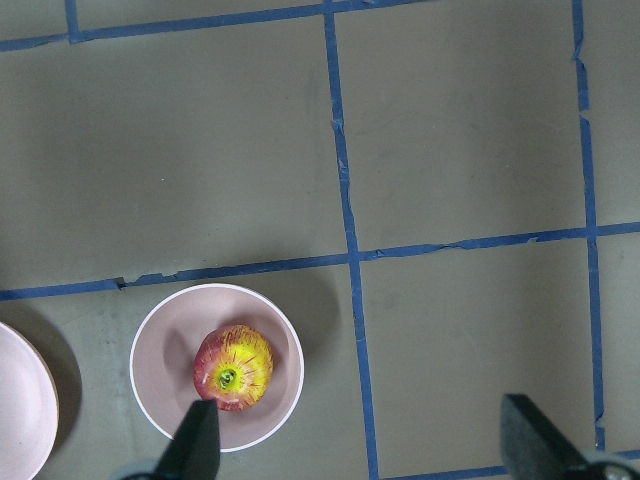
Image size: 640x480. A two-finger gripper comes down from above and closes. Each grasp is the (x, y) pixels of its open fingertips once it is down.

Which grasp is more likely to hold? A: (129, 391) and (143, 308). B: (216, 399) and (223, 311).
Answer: B

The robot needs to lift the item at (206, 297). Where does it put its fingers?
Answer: [[219, 402], [230, 319]]

